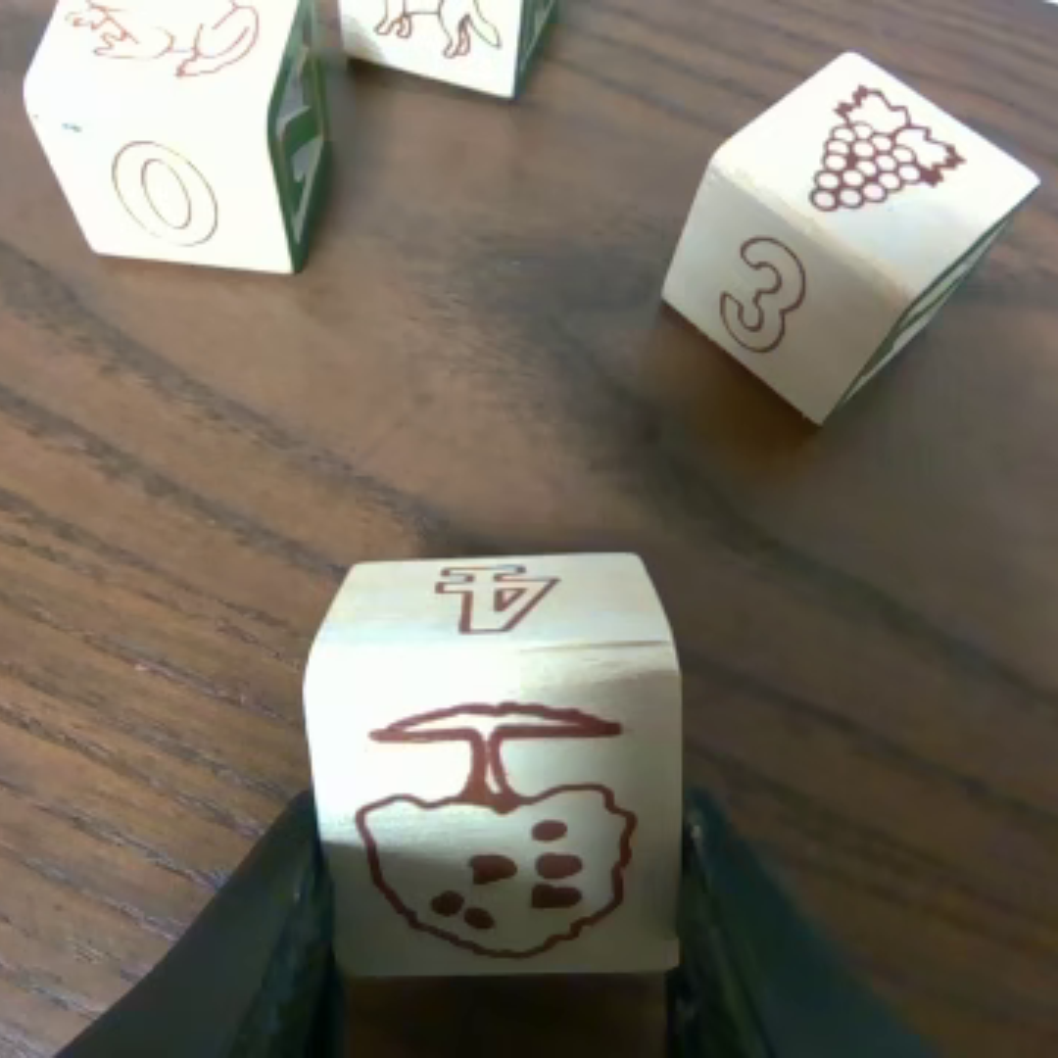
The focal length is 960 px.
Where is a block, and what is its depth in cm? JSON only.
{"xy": [492, 665], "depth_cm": 7.8}
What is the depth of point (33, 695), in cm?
11.5
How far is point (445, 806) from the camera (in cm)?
8.1
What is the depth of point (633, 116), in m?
0.16
